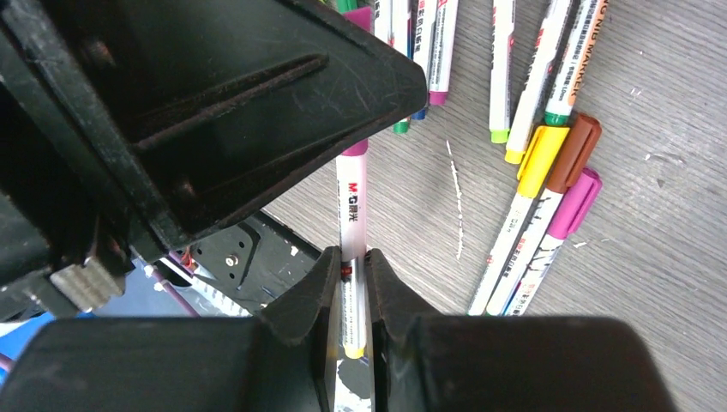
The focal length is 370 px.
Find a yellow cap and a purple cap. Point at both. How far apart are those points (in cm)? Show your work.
Yellow cap: pixel (549, 136), depth ≈ 19.2 cm
Purple cap: pixel (581, 195), depth ≈ 19.6 cm
Difference across the image ≈ 3.6 cm
Depth difference = 19.6 - 19.2 = 0.4 cm
Total distance = √(difference across the image² + depth difference²) = √(3.6² + 0.4²) = 3.6 cm
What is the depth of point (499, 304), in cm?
24.0
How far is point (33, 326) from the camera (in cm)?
43.5
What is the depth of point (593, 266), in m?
0.216
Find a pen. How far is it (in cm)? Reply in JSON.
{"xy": [554, 21], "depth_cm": 17.5}
